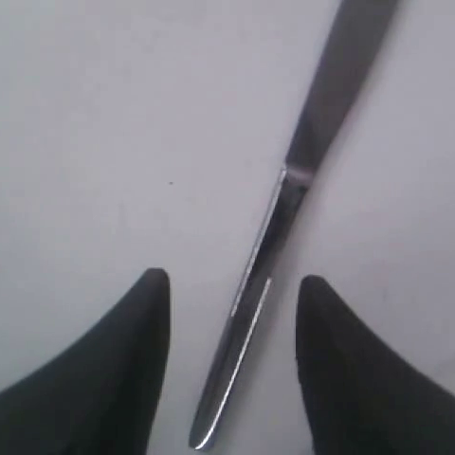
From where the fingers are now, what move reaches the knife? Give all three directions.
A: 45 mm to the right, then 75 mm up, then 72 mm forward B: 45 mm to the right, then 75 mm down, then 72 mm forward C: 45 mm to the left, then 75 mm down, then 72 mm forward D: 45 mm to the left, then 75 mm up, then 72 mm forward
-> A
